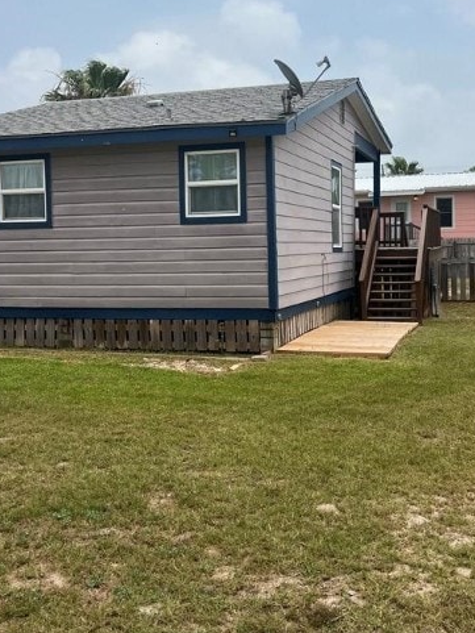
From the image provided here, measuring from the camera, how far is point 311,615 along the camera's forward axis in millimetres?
2864

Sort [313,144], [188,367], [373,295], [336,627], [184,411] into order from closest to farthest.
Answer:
1. [336,627]
2. [184,411]
3. [188,367]
4. [313,144]
5. [373,295]

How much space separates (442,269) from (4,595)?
43.8 ft

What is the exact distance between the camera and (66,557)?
11.2ft

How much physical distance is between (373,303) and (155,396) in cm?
725

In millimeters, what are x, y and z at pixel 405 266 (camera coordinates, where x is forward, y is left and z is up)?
(13686, -3103, 925)

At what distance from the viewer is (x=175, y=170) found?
9.72 metres

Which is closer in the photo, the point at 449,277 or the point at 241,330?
the point at 241,330

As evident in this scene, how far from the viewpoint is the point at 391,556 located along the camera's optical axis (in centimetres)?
336

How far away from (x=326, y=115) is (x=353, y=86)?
2.75ft

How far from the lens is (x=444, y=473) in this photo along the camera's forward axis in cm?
450

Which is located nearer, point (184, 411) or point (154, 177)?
point (184, 411)

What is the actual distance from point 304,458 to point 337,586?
1.73 m

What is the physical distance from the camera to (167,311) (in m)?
10.0

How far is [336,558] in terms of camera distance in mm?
3338

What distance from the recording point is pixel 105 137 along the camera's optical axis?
378 inches

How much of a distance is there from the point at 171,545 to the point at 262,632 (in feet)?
2.81

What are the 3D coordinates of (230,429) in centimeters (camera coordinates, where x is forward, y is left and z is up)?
(559, 5, -83)

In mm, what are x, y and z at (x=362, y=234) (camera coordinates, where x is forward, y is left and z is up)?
(16177, -2725, 1782)

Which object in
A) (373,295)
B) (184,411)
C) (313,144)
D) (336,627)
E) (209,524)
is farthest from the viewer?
(373,295)

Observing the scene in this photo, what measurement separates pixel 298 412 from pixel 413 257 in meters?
8.29

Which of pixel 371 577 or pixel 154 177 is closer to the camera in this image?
pixel 371 577

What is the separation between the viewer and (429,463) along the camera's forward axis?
184 inches
